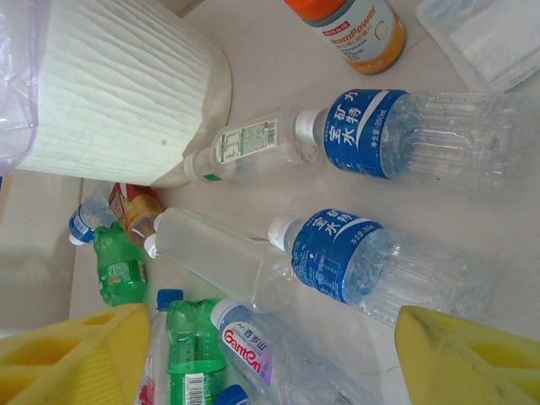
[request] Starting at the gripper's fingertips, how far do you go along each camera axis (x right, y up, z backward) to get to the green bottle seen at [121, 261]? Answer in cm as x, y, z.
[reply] (-20.8, -4.9, -36.9)
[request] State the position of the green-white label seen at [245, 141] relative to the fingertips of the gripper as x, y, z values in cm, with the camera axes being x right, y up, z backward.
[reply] (-2.3, 9.0, -21.1)
